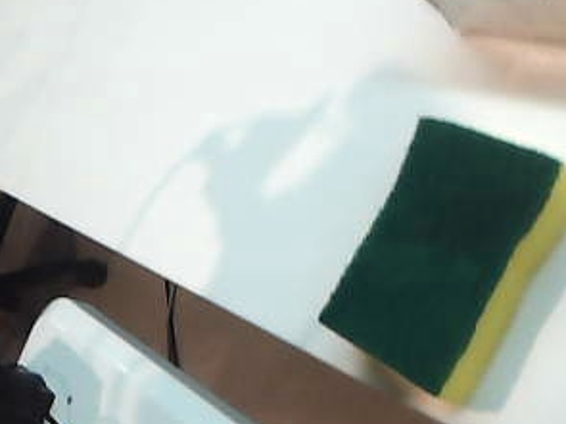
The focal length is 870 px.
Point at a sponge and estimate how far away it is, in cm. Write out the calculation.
Position in the image: (478, 208)
Opposite edges: (395, 367), (510, 144)
Apparent size = sqrt((510 - 395)**2 + (367 - 144)**2) = 251 px
True size ~ 9.9 cm
Depth = focal length * true size / apparent size = 870 * 9.9 / 251 = 34.3 cm
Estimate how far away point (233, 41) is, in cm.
52.5
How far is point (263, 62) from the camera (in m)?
0.502
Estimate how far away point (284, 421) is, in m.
1.519
